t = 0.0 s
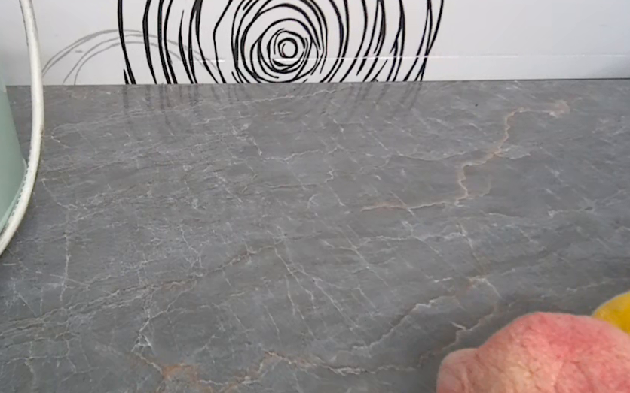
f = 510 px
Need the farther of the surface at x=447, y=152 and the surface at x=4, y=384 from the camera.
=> Looks like the surface at x=447, y=152.
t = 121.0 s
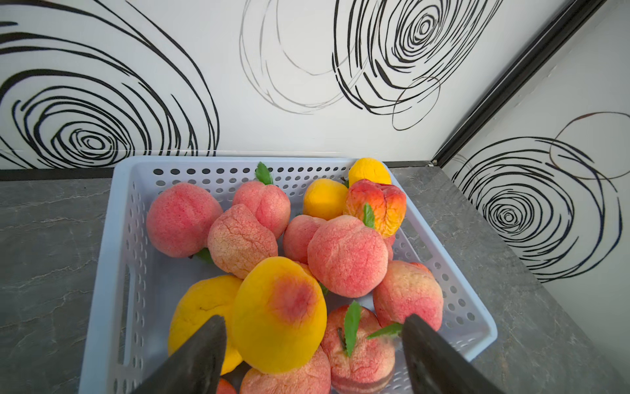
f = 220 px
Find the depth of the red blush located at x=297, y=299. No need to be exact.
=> I'd estimate 15 centimetres.
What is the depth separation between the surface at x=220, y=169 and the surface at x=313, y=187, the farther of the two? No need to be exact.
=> Estimated 5 centimetres.
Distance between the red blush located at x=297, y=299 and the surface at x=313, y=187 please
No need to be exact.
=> Around 18 centimetres.
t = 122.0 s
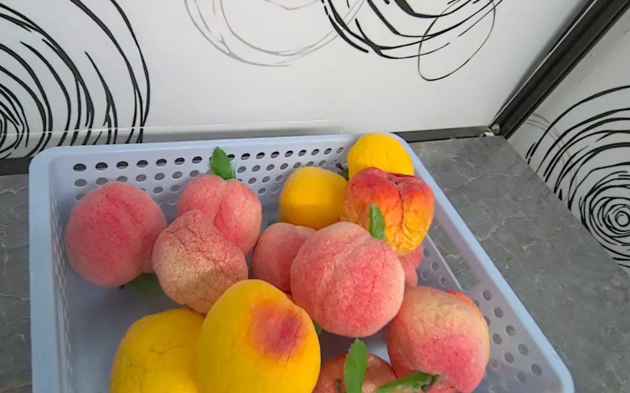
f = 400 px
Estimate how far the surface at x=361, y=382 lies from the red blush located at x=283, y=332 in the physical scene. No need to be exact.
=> Best guess: 8 centimetres.
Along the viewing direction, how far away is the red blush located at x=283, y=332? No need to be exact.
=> The camera is 21 centimetres from the red blush located at x=283, y=332.
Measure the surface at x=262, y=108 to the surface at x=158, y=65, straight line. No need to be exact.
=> Somewhere around 14 centimetres.
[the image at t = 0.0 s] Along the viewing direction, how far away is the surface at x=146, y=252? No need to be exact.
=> Estimated at 29 centimetres.
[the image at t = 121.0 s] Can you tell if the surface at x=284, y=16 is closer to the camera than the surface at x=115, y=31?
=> no
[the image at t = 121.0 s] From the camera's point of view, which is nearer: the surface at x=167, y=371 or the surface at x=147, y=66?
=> The surface at x=167, y=371 is in front.
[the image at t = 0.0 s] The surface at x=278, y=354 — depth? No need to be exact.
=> Looks like 26 centimetres.
